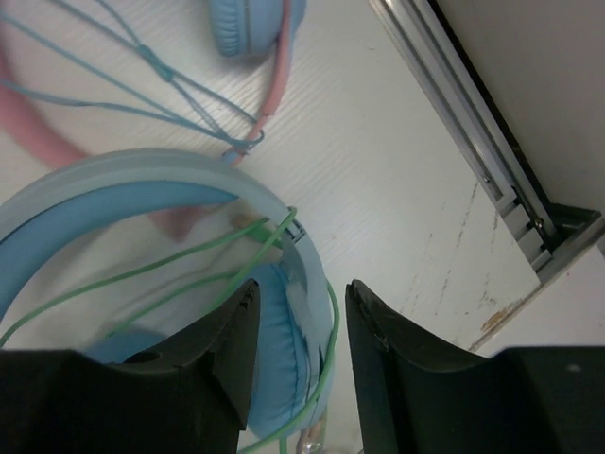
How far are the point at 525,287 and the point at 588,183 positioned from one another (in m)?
0.10

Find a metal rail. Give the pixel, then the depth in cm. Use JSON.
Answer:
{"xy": [473, 161], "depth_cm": 31.8}

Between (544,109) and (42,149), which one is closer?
(42,149)

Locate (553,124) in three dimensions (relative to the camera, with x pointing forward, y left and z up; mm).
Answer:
(302, -203, 86)

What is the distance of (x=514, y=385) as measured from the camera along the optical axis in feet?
0.11

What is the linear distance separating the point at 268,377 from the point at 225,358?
128 millimetres

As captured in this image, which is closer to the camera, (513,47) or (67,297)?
(67,297)

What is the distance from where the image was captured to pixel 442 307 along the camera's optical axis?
324mm

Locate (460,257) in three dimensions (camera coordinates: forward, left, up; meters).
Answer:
(0.318, -0.132, -0.024)

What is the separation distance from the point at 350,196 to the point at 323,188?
0.072 feet

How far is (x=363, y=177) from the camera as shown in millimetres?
284

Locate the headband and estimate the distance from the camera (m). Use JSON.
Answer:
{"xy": [124, 181], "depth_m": 0.154}

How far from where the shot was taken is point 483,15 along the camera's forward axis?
280 millimetres

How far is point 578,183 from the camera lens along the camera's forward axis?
1.075 ft

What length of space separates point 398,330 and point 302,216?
19.3 cm

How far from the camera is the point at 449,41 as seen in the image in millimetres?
296

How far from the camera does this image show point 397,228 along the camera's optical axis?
11.76 inches

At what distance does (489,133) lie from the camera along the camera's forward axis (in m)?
0.32

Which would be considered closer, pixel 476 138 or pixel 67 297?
pixel 67 297
